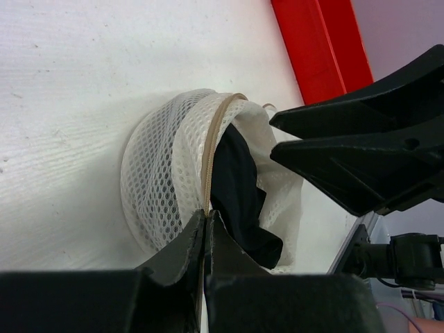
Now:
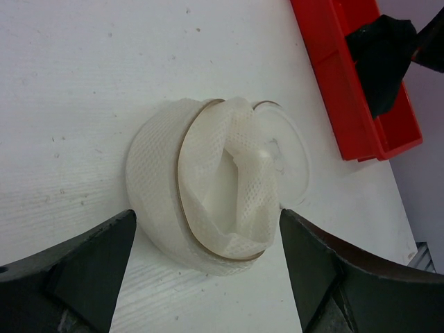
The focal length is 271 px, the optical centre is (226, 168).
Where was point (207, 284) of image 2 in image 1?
hidden
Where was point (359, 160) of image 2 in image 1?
hidden
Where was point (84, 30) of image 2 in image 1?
out of view
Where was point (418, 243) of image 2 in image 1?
hidden
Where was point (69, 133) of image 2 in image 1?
out of view
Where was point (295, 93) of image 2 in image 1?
[258, 34]
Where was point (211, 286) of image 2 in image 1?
hidden
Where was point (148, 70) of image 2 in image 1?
out of view
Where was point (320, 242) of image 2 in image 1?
on the gripper
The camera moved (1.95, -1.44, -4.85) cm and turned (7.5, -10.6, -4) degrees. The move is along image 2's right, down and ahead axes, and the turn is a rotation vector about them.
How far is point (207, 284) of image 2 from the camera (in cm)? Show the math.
In image 1: hidden, so can't triangulate
Depth ~ 28.5 cm
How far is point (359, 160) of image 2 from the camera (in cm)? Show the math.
In image 1: hidden, so can't triangulate
Depth ~ 54.4 cm
